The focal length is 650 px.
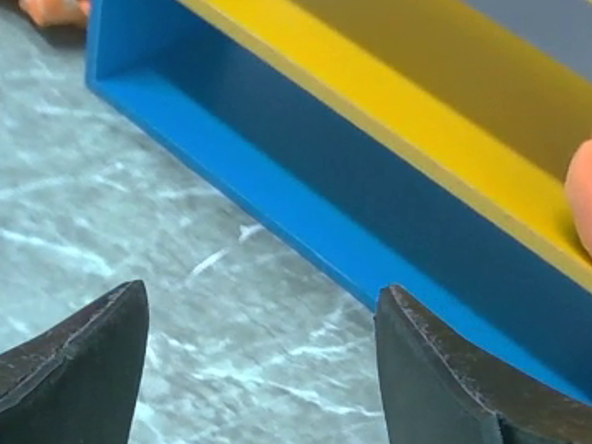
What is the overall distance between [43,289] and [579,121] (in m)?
0.383

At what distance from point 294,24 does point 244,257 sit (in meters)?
0.170

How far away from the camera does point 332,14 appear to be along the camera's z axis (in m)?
0.460

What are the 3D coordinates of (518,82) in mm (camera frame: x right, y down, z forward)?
(160, -101, 473)

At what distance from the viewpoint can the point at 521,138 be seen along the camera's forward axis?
1.402 ft

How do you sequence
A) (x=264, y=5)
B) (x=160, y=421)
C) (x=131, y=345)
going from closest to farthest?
1. (x=131, y=345)
2. (x=160, y=421)
3. (x=264, y=5)

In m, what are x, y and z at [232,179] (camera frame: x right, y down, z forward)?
(-0.050, -0.033, 0.514)

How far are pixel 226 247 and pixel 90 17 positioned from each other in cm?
20.9

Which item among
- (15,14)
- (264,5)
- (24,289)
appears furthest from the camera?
(15,14)

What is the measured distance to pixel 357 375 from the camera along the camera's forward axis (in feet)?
1.462

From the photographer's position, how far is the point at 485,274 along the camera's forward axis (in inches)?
20.65

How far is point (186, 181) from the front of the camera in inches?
20.17

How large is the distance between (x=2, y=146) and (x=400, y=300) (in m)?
0.431

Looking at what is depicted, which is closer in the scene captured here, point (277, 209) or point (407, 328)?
point (407, 328)

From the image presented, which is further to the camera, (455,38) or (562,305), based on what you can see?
(562,305)

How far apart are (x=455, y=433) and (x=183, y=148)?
462mm

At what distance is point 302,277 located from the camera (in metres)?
0.486

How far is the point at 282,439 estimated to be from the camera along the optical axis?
400mm

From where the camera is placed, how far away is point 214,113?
1.828 feet

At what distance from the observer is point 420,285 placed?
0.498m

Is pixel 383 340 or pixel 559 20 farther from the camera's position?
pixel 559 20

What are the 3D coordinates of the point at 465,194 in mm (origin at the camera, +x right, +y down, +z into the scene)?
(99, -16, 386)

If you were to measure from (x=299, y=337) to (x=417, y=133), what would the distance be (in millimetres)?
160
